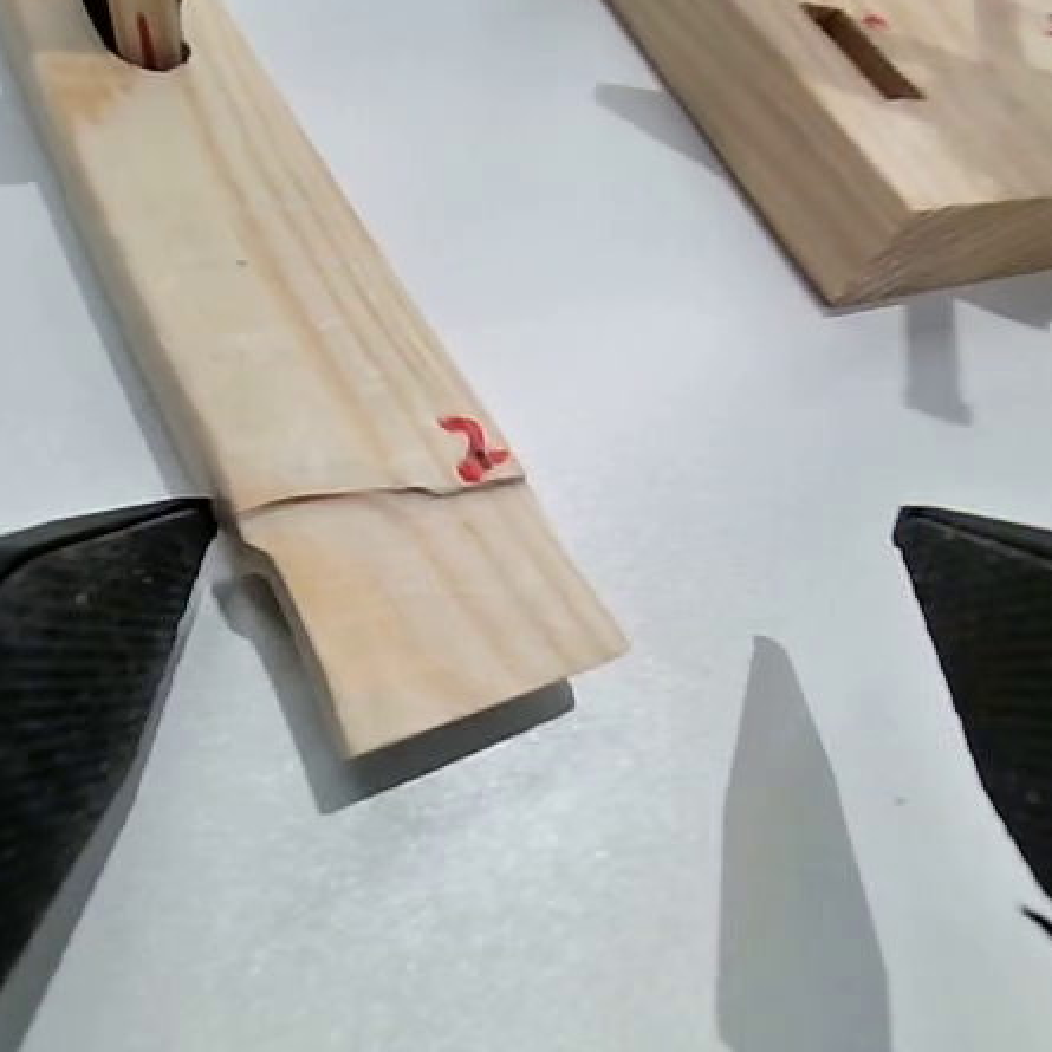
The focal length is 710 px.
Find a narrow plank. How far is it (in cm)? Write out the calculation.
Position in the image: (308, 388)
Edges: (144, 369), (374, 243)
Size in pixels = sqrt((374 - 144)^2 + (369 - 243)^2) = 262 px
Real size: about 4.3 cm
Distance from the camera = focal length * real size / size in pixels = 710 * 4.3 / 262 = 11.7 cm
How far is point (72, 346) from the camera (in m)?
0.117
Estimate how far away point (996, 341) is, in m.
0.177
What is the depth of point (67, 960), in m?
0.080
